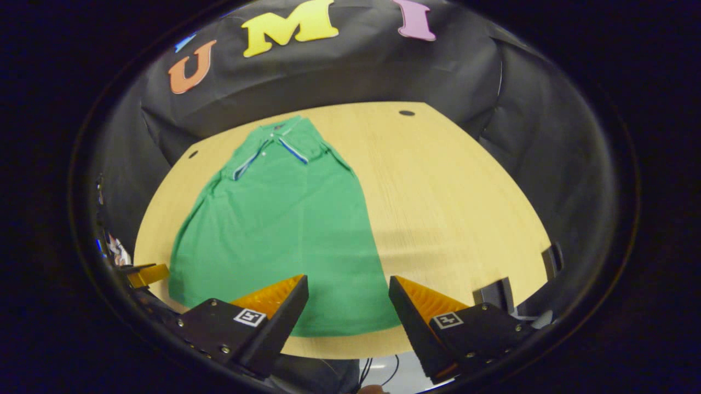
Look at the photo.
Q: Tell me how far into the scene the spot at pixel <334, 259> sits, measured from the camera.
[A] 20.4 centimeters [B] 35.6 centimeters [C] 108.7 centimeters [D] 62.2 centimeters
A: A
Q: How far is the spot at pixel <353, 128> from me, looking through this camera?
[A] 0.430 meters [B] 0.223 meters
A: A
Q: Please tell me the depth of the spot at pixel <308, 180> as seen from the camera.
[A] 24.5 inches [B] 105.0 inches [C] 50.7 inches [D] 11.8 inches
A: D
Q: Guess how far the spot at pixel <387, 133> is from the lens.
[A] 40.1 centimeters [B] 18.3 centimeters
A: A
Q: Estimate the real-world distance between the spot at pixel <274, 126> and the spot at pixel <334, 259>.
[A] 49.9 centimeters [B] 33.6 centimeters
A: A
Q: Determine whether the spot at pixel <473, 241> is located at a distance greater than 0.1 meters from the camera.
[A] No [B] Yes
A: B
